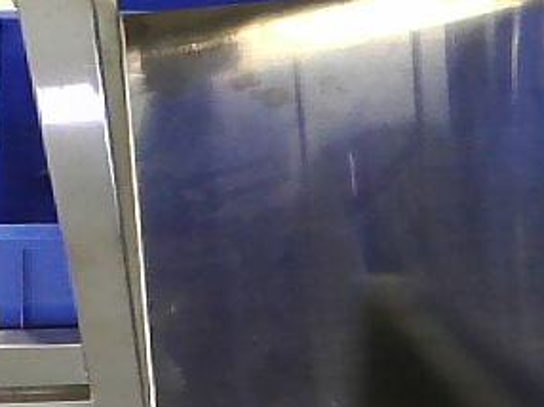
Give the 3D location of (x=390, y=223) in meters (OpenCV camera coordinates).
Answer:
(0.057, 0.009, 0.471)

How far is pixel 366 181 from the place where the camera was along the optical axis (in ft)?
1.61

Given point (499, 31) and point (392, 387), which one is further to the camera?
point (499, 31)

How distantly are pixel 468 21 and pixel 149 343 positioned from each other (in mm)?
318

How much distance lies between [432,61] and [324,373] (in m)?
0.23

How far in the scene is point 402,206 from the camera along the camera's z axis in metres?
0.48

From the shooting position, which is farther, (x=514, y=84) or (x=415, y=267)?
(x=514, y=84)

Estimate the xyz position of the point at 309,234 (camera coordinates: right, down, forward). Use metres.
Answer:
(0.017, 0.015, 0.462)

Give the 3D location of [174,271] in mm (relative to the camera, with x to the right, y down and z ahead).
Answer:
(-45, 31, 437)

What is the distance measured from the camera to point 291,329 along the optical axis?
0.42 metres

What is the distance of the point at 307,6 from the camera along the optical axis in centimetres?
60.1

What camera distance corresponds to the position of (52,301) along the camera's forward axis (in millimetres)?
904

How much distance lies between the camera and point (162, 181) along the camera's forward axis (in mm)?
480

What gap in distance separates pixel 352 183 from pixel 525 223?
8.2cm

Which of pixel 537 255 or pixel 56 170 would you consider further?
pixel 56 170

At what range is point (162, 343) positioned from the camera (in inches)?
16.08

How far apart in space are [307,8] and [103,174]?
196mm

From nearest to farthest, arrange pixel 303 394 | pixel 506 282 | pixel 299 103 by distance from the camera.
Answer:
pixel 303 394, pixel 506 282, pixel 299 103

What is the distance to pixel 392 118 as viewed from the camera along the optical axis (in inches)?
20.77

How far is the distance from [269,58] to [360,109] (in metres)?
0.07

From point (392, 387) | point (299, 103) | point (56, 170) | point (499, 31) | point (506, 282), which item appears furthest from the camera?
point (56, 170)

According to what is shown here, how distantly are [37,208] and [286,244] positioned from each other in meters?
0.69

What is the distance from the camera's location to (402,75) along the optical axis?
556 millimetres
